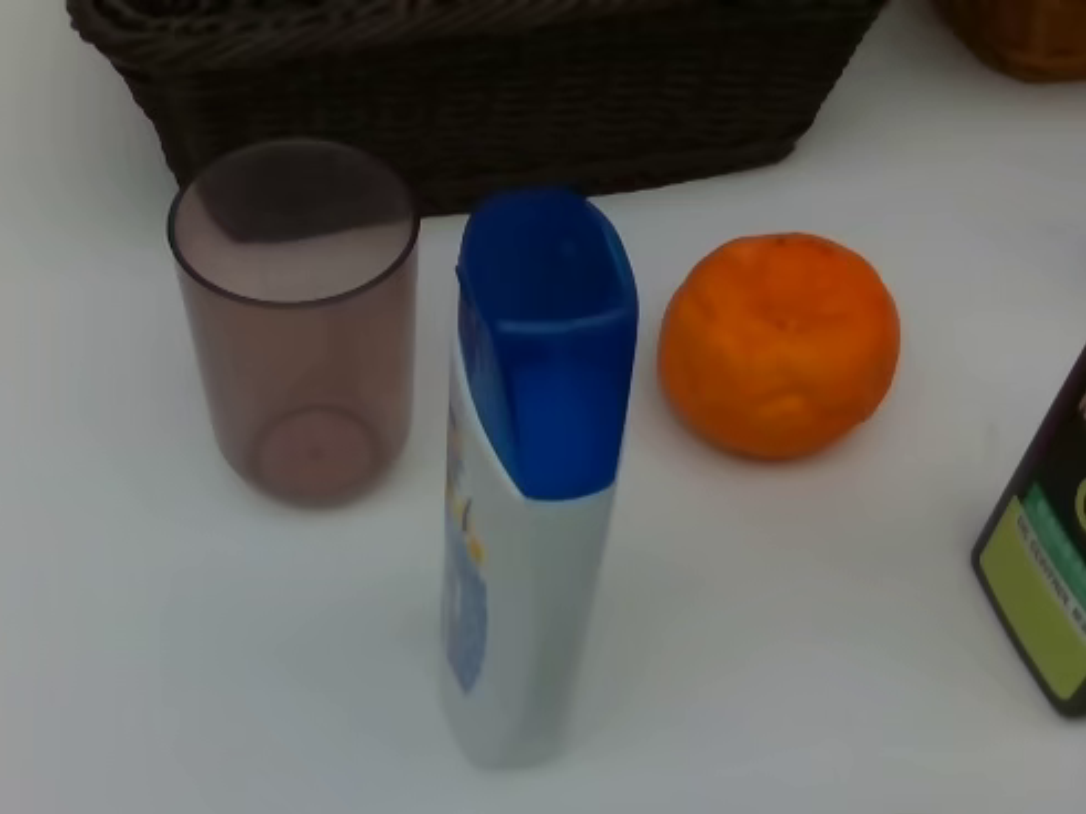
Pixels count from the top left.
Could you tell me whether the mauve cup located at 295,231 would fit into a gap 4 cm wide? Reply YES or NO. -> NO.
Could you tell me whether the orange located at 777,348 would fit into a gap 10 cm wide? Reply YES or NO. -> YES.
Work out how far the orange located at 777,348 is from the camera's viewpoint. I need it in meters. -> 0.409 m.
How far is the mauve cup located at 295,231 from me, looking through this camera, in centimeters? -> 40.7 cm.
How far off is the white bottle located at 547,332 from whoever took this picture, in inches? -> 9.9 in.
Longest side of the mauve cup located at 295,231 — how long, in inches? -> 4.4 in.
